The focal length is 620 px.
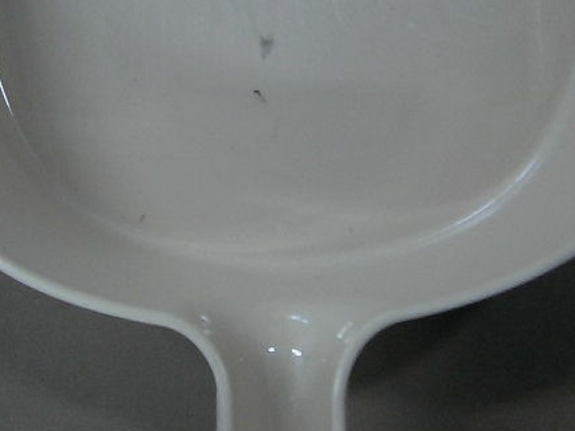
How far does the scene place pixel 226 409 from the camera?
14.1cm

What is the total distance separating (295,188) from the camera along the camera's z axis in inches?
7.84

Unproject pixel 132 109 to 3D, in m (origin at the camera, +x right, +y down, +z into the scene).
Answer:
(-0.052, -0.035, 0.203)

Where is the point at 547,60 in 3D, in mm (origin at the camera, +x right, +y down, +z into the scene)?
(80, -48, 198)

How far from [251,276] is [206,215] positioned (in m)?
0.031

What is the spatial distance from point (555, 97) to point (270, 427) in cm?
13.1

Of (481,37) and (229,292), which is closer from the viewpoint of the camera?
(229,292)

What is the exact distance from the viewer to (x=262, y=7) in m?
0.201

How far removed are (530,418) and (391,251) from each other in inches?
2.99

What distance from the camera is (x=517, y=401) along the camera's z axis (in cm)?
20.7

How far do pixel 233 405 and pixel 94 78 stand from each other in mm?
121

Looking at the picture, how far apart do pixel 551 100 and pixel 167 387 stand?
0.154 metres

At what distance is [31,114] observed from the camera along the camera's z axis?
20.4 centimetres

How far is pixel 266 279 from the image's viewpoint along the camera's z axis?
0.579 ft

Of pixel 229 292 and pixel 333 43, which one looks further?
pixel 333 43

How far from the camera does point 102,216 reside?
0.647ft

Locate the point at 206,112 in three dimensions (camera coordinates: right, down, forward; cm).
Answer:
(-2.7, -3.4, 20.2)

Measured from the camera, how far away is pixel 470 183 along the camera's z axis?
0.196 m

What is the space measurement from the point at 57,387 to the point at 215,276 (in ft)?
0.264

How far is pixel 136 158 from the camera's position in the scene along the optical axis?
0.202 metres
